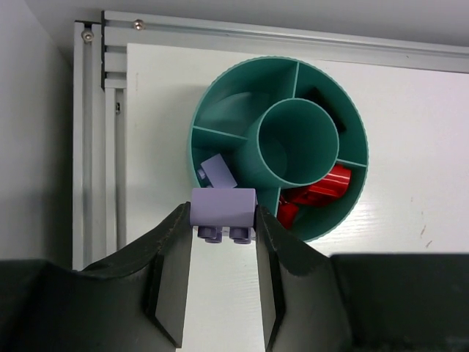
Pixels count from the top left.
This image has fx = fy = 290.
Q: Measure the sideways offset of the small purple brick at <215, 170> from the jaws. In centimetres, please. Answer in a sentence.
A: The lateral offset of the small purple brick at <215, 170> from the gripper fingertips is 1.1 centimetres to the left.
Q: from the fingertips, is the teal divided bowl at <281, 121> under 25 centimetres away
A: yep
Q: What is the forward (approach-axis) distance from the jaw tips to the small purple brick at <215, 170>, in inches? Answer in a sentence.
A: The forward distance from the fingertips along the gripper's pointing direction to the small purple brick at <215, 170> is 3.0 inches.
